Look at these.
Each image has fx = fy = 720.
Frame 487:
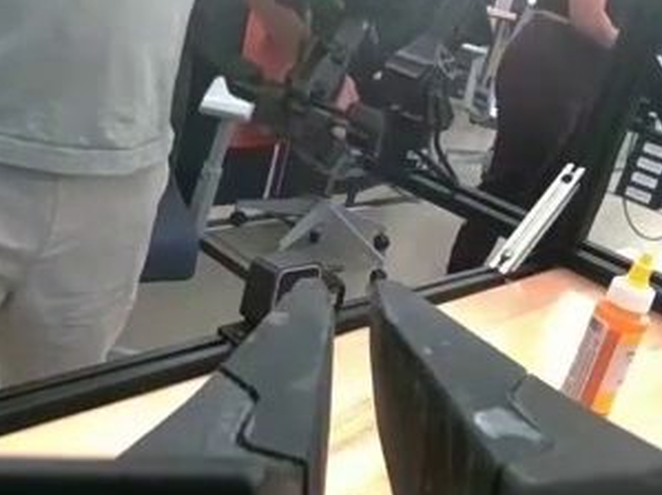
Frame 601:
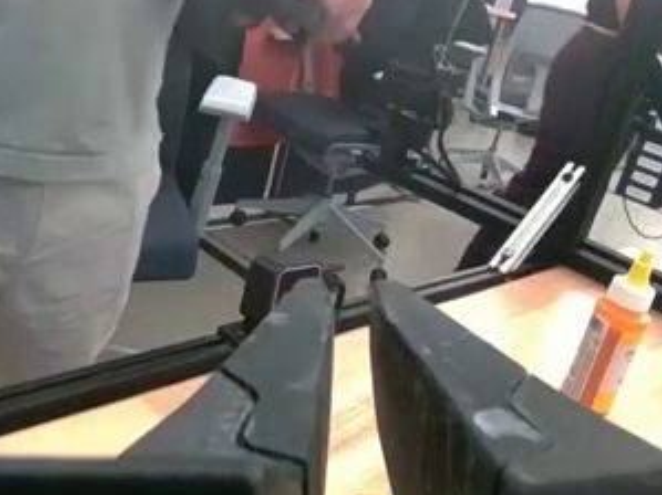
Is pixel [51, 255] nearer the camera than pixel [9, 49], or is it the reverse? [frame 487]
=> pixel [9, 49]
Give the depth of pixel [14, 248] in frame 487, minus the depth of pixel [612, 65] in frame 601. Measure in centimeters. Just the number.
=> -28.2
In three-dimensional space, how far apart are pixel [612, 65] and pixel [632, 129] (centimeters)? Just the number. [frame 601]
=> 7.5
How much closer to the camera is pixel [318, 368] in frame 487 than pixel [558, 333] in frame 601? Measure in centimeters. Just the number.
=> 59.4
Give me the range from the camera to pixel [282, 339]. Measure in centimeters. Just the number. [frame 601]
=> 8.3
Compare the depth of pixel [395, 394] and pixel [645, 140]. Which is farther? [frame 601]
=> pixel [645, 140]
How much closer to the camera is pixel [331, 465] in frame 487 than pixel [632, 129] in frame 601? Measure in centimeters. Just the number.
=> 41.7
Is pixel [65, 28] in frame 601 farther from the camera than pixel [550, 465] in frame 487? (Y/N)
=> Y
